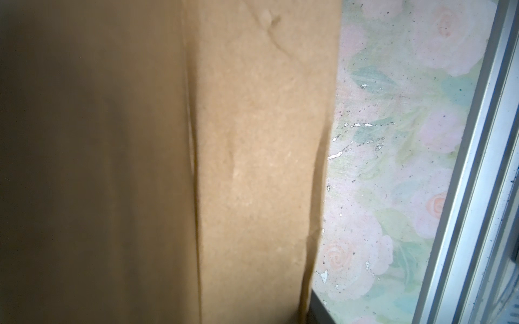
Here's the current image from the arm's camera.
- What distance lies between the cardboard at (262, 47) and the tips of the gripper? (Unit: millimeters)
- Approximately 96 millimeters
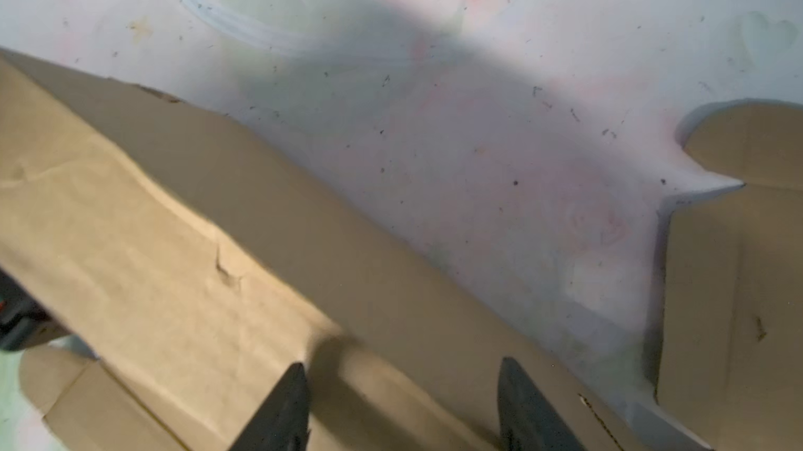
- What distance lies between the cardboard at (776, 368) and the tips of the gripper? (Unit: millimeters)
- Approximately 275 millimeters
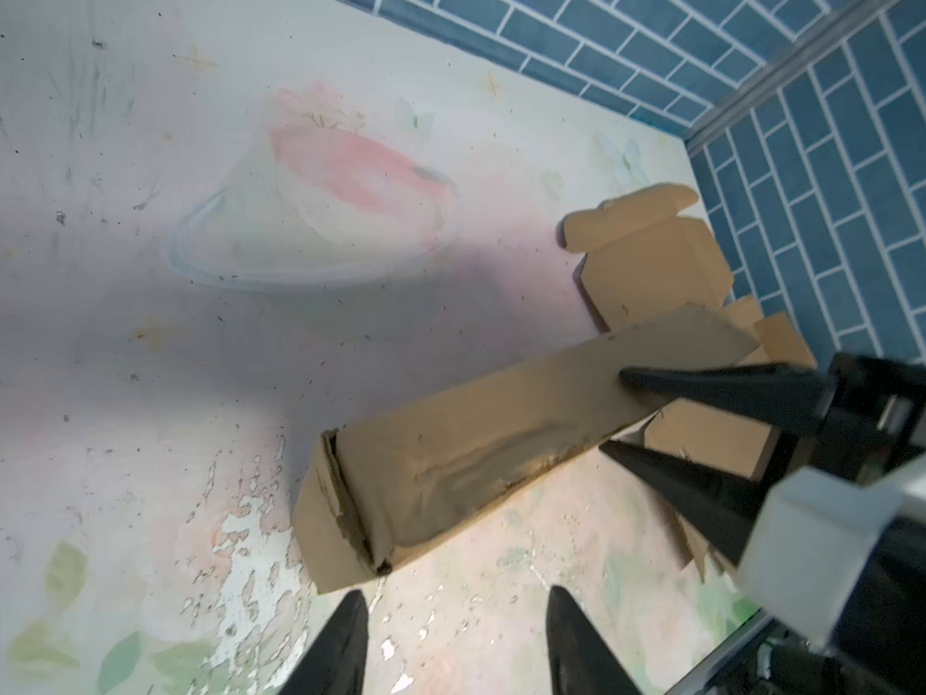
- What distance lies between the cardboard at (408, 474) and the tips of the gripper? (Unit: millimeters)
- Approximately 45 millimeters
